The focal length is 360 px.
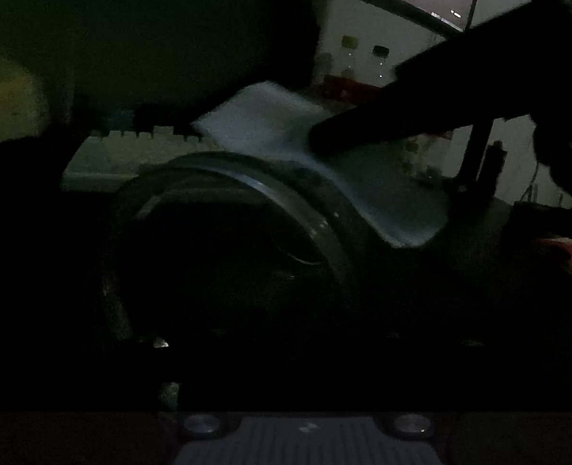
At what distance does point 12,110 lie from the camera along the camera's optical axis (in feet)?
1.11

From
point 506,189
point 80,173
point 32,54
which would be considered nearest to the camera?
point 80,173

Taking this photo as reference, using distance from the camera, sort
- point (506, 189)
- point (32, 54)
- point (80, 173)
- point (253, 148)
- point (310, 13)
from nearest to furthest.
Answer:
point (253, 148) → point (80, 173) → point (32, 54) → point (310, 13) → point (506, 189)

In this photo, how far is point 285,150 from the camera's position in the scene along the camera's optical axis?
204 mm

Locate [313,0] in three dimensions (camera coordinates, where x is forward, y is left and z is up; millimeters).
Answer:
(562, -44, 431)

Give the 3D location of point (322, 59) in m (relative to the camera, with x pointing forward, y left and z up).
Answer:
(0.623, -0.066, 0.331)

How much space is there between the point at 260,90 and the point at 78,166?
20.6 cm

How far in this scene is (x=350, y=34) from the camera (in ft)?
2.02

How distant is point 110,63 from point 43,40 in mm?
140

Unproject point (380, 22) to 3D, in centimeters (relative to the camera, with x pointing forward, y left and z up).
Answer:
(62.1, -18.7, 43.0)

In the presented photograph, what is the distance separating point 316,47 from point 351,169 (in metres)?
0.51

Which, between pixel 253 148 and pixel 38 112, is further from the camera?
pixel 38 112

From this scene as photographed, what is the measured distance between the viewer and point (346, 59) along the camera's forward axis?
0.62m

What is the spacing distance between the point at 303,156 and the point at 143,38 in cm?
47.9

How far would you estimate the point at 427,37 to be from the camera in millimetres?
669

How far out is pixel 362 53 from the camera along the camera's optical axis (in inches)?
24.54

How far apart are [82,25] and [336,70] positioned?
0.48 m

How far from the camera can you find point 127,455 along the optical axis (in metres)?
0.05

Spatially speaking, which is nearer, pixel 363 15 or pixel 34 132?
pixel 34 132

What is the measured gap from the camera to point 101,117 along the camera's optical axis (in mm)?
444

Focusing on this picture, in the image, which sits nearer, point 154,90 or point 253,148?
point 253,148

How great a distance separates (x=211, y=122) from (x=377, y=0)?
12.65 inches

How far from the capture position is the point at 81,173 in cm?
30.0
